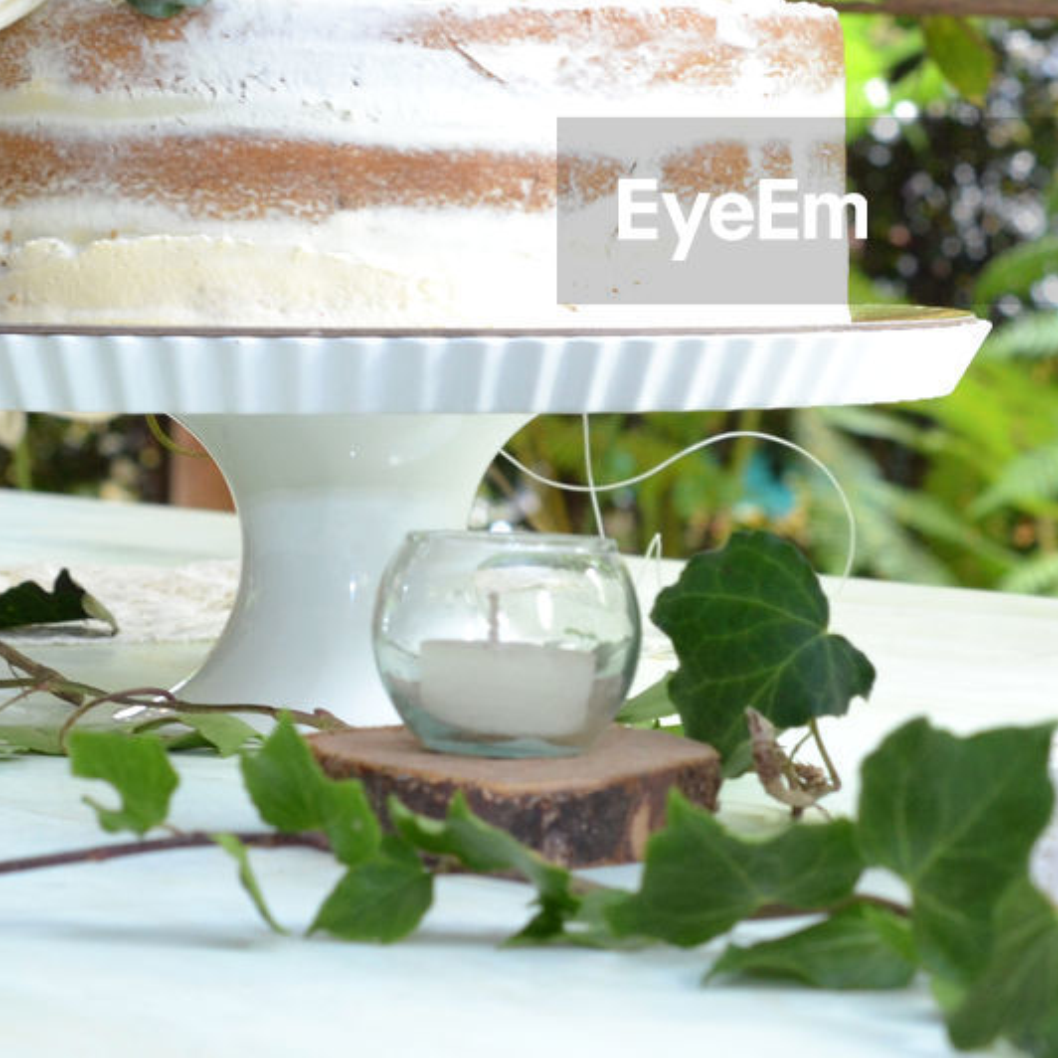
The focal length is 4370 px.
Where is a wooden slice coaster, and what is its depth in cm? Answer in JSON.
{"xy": [535, 788], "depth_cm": 99.8}
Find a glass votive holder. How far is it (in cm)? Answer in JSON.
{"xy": [508, 641], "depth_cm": 101.3}
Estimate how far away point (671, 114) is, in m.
1.224
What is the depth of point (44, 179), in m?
1.204
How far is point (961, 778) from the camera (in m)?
0.874
